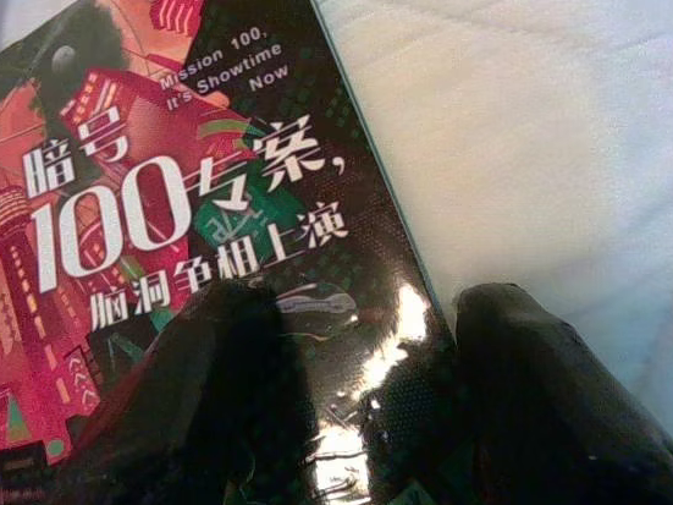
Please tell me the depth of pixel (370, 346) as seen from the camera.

Pixel (370, 346) sits about 99 millimeters away.

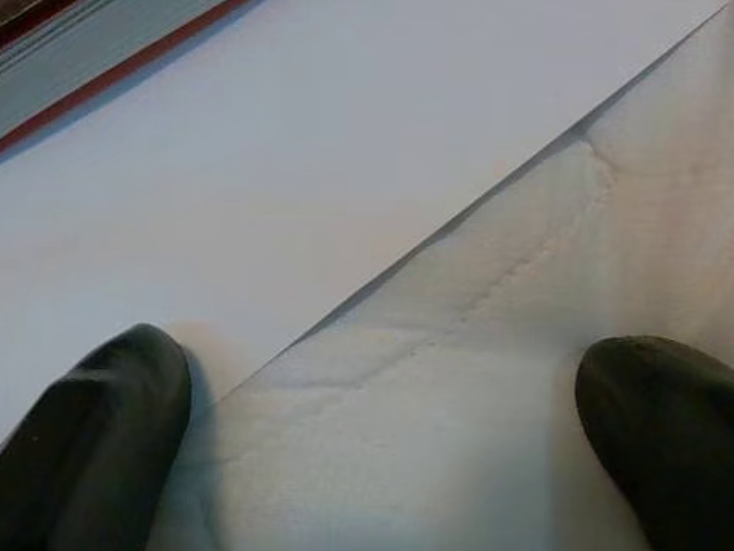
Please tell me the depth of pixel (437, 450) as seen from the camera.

Pixel (437, 450) sits about 97 millimeters away.

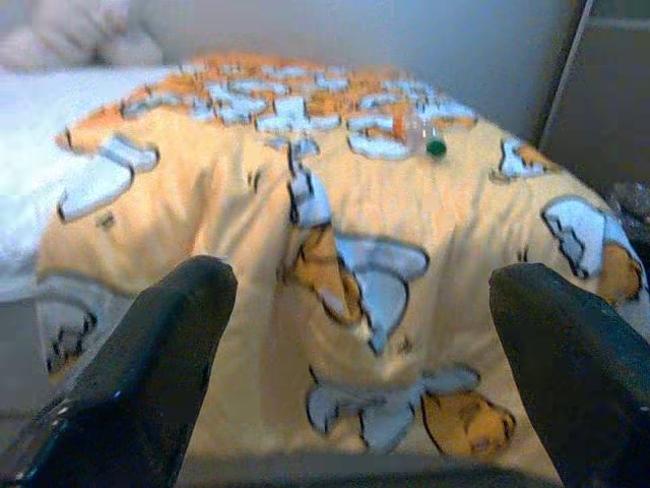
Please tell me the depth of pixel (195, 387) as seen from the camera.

Pixel (195, 387) sits about 79 millimeters away.

